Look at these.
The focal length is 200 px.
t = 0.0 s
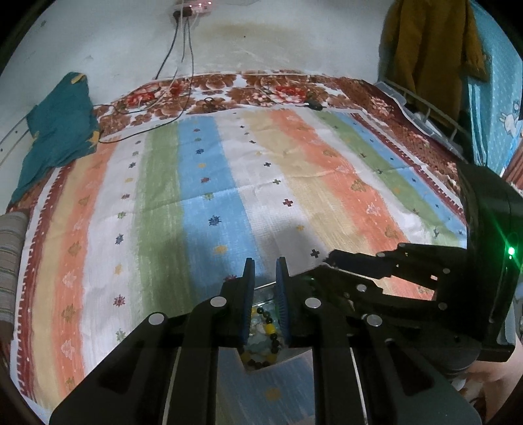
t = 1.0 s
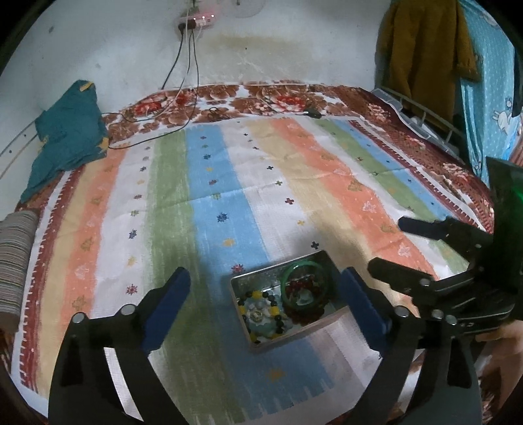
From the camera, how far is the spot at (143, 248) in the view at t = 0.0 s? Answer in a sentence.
Measured from the camera, the spot at (143, 248) in the view at t = 0.0 s is 293mm away.
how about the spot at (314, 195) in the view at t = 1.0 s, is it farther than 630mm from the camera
no
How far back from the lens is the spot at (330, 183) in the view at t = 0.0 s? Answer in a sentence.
The camera is separated from the spot at (330, 183) in the view at t = 0.0 s by 434mm.
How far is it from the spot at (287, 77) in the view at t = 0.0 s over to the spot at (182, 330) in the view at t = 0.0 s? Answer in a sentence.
The distance from the spot at (287, 77) in the view at t = 0.0 s to the spot at (182, 330) in the view at t = 0.0 s is 1076mm.
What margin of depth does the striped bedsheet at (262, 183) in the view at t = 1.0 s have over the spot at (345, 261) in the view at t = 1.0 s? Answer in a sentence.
From the camera, the striped bedsheet at (262, 183) in the view at t = 1.0 s is more distant than the spot at (345, 261) in the view at t = 1.0 s by 125mm.
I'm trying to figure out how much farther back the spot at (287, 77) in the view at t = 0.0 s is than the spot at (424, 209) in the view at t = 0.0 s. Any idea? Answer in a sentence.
From the viewpoint, the spot at (287, 77) in the view at t = 0.0 s is farther than the spot at (424, 209) in the view at t = 0.0 s by approximately 412mm.
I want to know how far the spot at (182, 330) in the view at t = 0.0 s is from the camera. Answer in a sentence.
In camera coordinates, the spot at (182, 330) in the view at t = 0.0 s has a depth of 65mm.
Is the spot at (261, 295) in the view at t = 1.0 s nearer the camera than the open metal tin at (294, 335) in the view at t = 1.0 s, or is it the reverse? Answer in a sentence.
For the spot at (261, 295) in the view at t = 1.0 s versus the open metal tin at (294, 335) in the view at t = 1.0 s, closer to the camera is the open metal tin at (294, 335) in the view at t = 1.0 s.
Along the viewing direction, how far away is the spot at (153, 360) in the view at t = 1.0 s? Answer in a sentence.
The z-distance from the camera to the spot at (153, 360) in the view at t = 1.0 s is 191mm.
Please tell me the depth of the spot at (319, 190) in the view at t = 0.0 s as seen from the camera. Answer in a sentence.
As far as I can tell, the spot at (319, 190) in the view at t = 0.0 s is 413mm from the camera.
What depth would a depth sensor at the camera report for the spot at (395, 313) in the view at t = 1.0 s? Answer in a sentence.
The distance from the camera to the spot at (395, 313) in the view at t = 1.0 s is 60mm.
